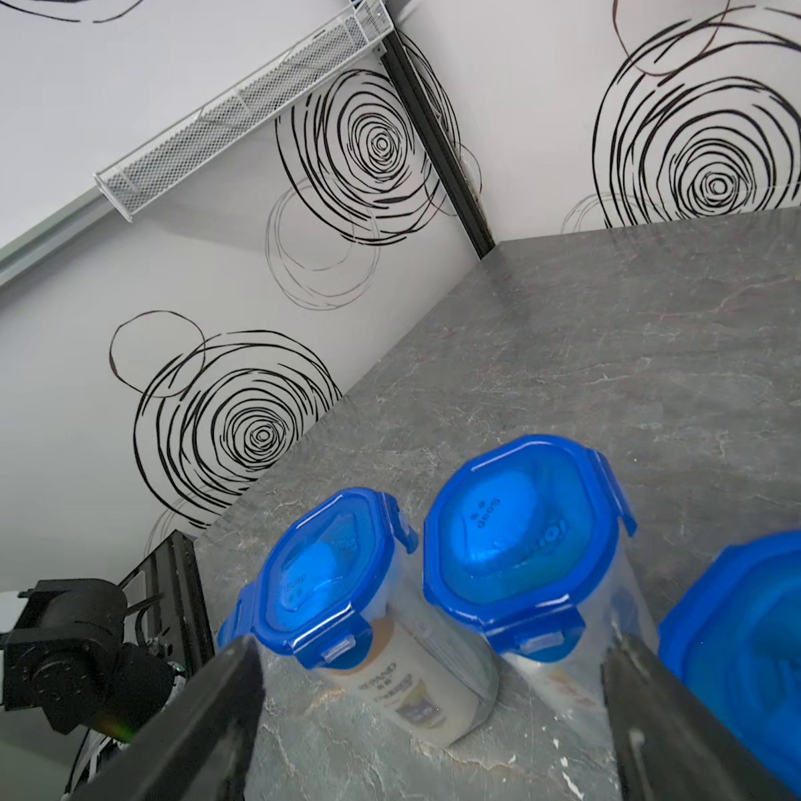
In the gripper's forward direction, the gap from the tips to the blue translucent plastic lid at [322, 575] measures 100 millimeters.
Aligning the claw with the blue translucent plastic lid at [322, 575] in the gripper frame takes 58 millimeters to the left and 85 millimeters down.
